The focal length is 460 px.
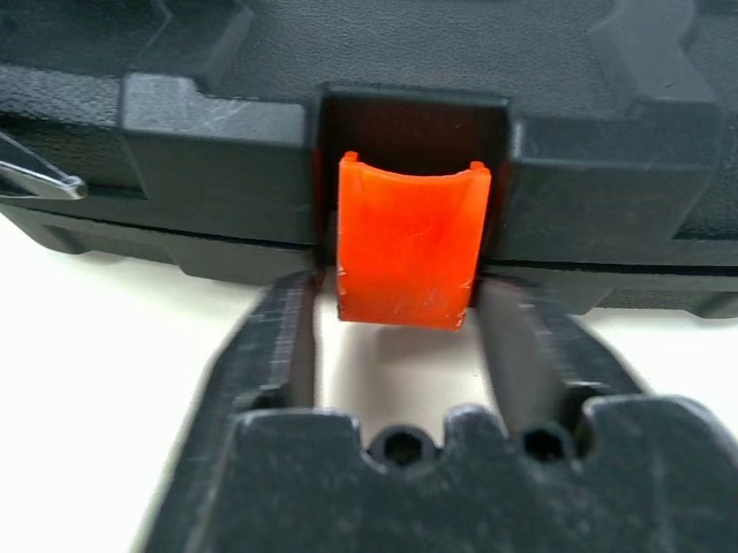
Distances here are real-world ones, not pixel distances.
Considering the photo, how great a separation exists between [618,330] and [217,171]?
0.368ft

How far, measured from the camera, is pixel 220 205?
92 millimetres

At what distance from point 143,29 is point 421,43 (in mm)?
57

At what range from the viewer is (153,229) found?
10.6 centimetres

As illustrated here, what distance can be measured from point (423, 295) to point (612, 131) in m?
0.046

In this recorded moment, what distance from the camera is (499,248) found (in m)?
0.097

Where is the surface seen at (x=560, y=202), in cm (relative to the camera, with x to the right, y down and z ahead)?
(3.7, -1.3, 8.6)

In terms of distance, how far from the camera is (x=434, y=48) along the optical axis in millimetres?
94

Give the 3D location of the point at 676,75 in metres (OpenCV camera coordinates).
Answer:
(0.061, -0.038, 0.088)

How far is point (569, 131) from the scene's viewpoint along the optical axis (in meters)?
0.081

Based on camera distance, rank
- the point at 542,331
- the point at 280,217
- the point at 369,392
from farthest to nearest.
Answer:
1. the point at 369,392
2. the point at 280,217
3. the point at 542,331

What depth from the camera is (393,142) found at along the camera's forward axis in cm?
9.0

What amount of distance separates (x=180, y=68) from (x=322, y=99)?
27mm

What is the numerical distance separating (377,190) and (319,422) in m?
0.043

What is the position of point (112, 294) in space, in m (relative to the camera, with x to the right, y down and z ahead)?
(-0.074, 0.007, 0.133)

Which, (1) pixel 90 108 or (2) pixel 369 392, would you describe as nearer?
(1) pixel 90 108

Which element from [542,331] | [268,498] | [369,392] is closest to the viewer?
[268,498]

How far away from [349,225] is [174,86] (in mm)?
40

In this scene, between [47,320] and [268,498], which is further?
[47,320]

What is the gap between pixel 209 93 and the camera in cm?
8.2

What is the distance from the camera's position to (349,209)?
8.4 cm

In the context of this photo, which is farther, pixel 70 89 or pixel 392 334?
pixel 392 334

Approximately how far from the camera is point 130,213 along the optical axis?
0.099m
